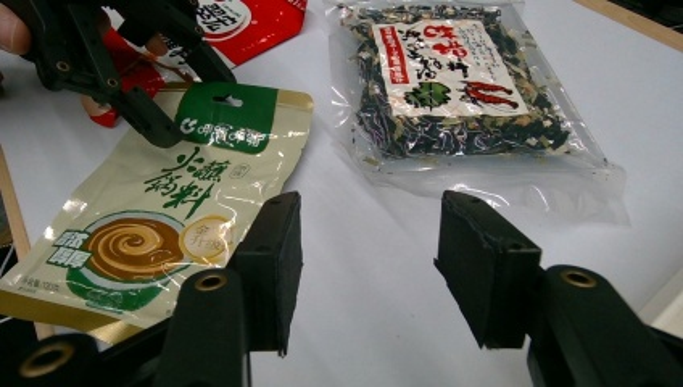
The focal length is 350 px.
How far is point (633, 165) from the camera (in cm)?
24.0
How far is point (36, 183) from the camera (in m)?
0.230
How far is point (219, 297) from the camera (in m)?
0.064
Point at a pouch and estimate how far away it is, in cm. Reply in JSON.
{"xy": [153, 218], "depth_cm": 19.7}
